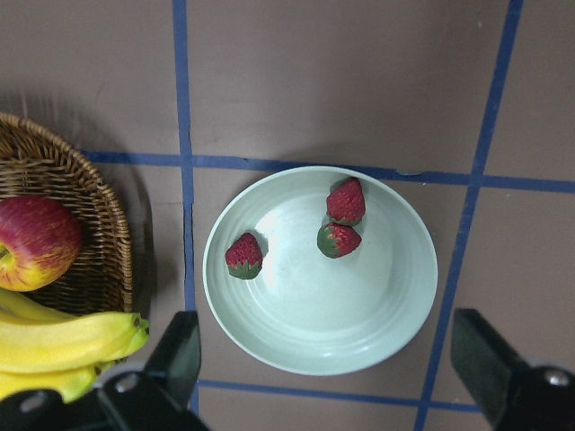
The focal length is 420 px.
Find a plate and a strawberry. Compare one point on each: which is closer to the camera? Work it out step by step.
Plate: at (316, 314), depth ≈ 38.6 cm
Strawberry: at (244, 258), depth ≈ 34.1 cm
Comparison: 34.1 < 38.6
Closer to the camera: strawberry
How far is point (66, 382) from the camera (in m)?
0.33
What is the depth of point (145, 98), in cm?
33.2
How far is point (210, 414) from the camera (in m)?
0.45
